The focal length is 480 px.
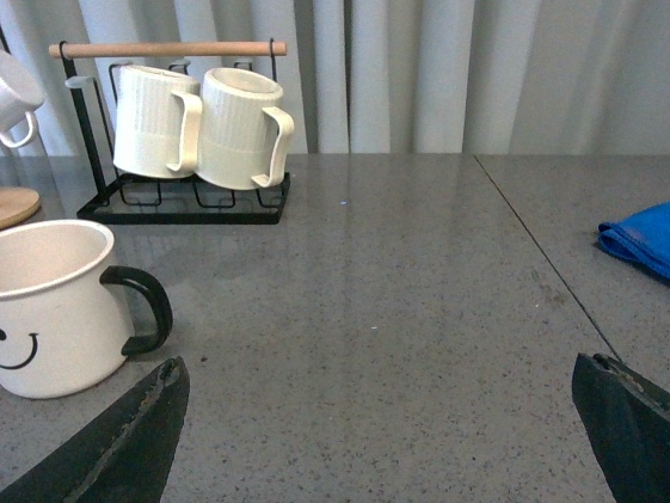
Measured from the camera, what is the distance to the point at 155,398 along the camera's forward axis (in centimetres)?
8.2

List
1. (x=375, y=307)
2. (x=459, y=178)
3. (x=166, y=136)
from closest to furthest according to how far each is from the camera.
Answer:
(x=375, y=307)
(x=166, y=136)
(x=459, y=178)

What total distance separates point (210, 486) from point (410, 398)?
130 mm

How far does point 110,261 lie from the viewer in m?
0.294

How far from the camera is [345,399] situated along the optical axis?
30.1 centimetres

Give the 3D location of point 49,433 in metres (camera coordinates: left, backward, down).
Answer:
(0.171, -0.278, 0.109)

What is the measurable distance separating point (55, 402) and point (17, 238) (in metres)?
0.114

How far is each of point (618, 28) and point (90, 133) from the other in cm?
71.3

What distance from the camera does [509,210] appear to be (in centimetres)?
55.7

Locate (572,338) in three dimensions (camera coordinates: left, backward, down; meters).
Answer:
(-0.177, -0.354, 0.065)

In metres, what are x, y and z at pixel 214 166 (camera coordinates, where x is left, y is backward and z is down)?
(0.120, -0.474, -0.085)

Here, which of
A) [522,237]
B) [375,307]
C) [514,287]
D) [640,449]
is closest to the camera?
[640,449]

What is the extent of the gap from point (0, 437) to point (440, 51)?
26.18 inches

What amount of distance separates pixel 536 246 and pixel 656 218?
0.112 m

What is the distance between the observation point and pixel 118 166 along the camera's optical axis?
1.589 ft

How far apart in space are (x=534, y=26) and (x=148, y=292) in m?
0.642

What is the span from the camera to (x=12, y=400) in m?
0.300

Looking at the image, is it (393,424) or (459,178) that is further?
(459,178)

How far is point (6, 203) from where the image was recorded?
0.568 m

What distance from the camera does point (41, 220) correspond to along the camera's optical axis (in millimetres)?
549

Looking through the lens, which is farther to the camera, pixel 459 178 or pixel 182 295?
pixel 459 178

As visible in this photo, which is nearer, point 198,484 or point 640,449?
point 640,449

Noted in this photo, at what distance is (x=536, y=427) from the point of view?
0.282 metres
